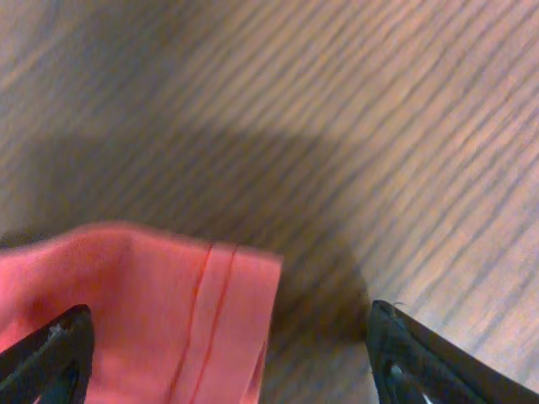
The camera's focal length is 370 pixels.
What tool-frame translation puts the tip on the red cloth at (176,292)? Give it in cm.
Left: 1.3 cm / up: 0.8 cm / forward: 0.7 cm

